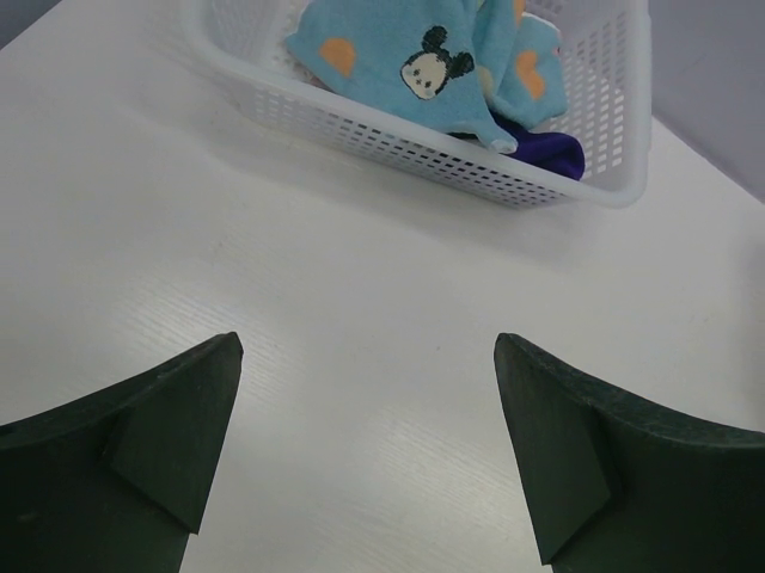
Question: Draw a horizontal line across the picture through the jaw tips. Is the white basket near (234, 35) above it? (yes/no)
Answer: Yes

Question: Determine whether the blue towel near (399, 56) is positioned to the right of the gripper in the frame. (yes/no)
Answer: Yes

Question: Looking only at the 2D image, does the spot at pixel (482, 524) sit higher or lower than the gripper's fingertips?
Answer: Lower

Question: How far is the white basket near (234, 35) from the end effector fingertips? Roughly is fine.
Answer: 30 centimeters

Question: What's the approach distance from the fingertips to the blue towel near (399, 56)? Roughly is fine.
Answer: 30 centimeters

